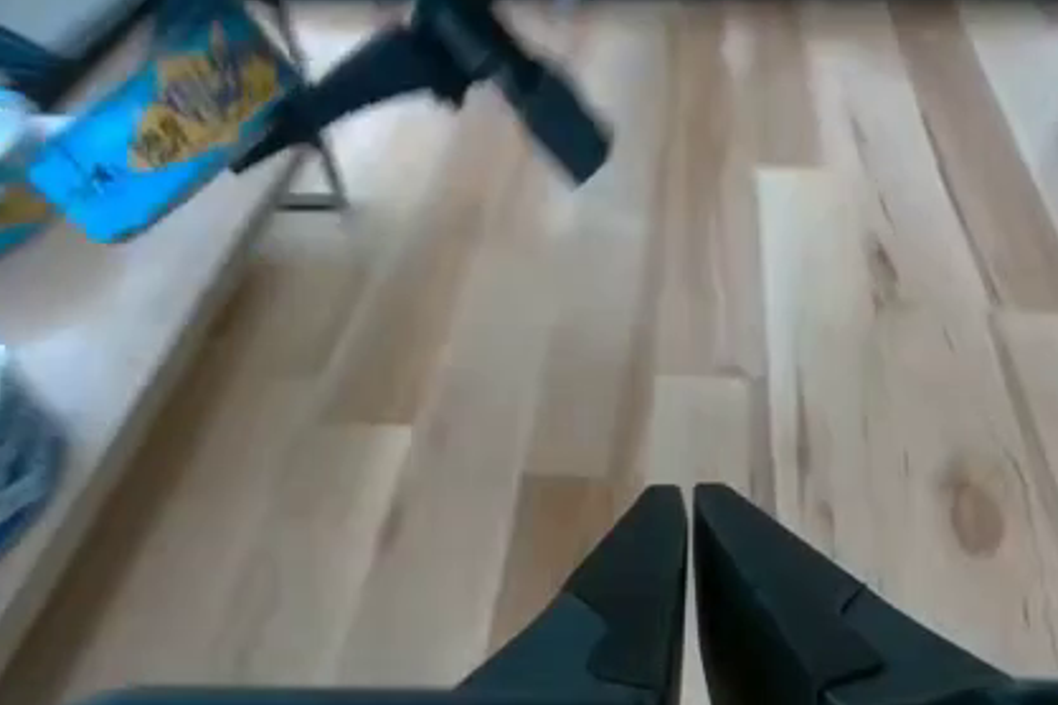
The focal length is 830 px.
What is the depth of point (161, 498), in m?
0.287
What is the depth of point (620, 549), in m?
0.084
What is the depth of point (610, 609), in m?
0.070
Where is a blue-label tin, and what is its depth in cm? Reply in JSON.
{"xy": [143, 148], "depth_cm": 23.6}
